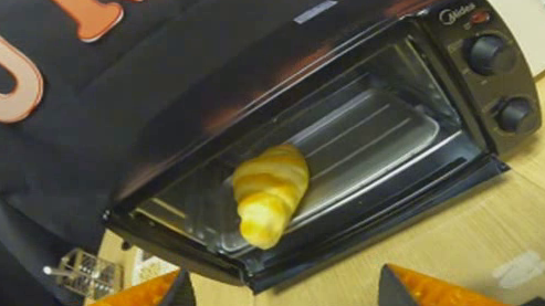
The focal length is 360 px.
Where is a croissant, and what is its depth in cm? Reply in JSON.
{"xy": [270, 191], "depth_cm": 32.8}
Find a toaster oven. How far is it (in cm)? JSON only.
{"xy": [338, 126], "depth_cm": 40.1}
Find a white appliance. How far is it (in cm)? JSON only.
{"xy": [524, 14], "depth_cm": 28.4}
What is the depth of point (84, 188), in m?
0.924
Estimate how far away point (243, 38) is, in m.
0.718
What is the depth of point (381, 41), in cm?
23.2
